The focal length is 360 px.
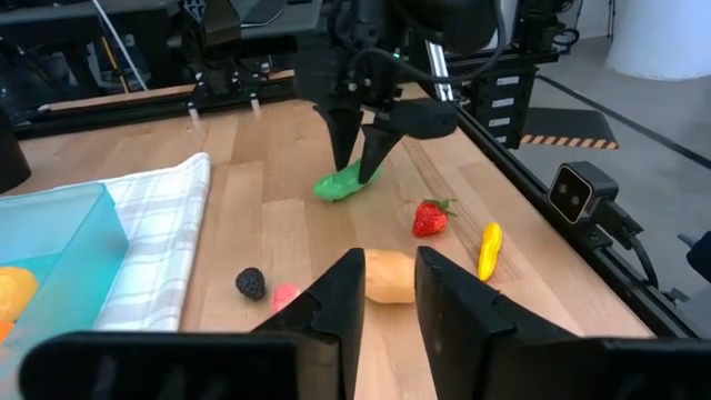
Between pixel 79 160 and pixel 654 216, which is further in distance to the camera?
pixel 654 216

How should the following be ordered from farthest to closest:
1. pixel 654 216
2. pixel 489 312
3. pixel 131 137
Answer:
pixel 654 216, pixel 131 137, pixel 489 312

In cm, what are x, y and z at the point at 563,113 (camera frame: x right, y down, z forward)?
(138.1, -60.7, 240.6)

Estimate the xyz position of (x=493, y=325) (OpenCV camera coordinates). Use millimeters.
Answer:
(23, 21, 62)

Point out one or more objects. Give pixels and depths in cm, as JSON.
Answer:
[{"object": "small strawberry", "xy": [431, 218], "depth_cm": 33.2}]

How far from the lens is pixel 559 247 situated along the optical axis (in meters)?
0.33

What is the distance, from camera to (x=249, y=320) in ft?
0.94

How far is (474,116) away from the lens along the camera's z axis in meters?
0.73

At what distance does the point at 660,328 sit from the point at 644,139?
2.37 metres

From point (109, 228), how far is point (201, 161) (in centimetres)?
15.9

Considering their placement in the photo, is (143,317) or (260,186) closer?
(143,317)

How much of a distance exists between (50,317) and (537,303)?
348mm

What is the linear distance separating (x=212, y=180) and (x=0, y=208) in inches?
7.72

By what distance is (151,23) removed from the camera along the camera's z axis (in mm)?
818

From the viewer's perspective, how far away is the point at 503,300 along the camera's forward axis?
0.234ft

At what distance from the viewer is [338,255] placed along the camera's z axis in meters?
0.34

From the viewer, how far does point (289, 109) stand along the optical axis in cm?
62.3

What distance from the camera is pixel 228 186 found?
442 millimetres
